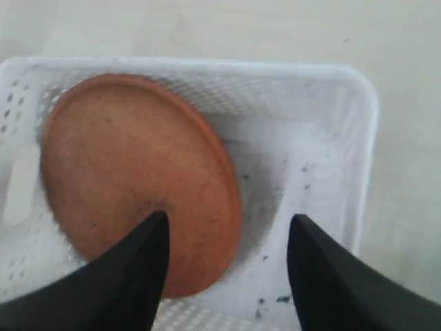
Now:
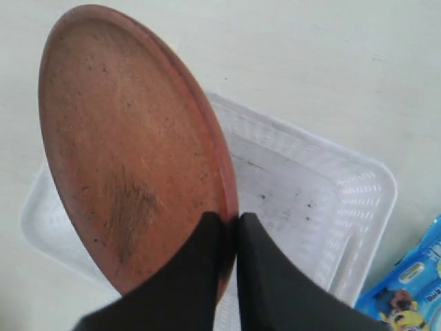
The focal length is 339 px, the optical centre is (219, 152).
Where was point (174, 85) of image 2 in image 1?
moved
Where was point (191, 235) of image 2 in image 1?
on the gripper
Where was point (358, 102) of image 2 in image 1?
out of view
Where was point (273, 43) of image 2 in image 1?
out of view
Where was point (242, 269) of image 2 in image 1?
on the gripper
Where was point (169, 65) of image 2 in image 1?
moved
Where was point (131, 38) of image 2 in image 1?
moved
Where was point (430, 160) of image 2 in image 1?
out of view
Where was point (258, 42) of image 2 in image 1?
out of view
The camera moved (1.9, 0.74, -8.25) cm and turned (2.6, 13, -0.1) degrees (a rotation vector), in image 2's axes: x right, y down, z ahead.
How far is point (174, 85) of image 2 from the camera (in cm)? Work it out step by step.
In image 1: it moved, so can't triangulate
Depth by eye: about 12.1 cm
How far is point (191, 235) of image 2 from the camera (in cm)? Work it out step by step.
In image 1: it moves with the camera, so can't triangulate
Depth by eye: about 10.1 cm
